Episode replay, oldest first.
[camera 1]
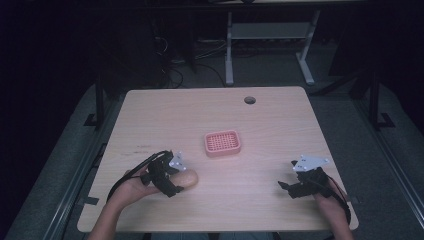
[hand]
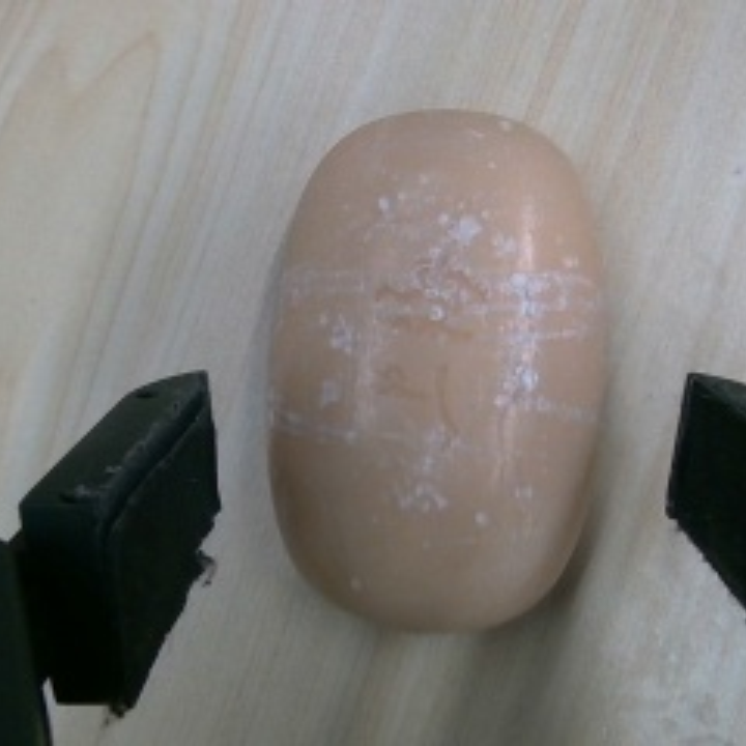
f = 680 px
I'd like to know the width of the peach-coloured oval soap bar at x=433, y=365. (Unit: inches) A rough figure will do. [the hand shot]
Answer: 2 inches, roughly.
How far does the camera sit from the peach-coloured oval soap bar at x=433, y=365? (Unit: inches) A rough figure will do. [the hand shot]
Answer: Roughly 4 inches.
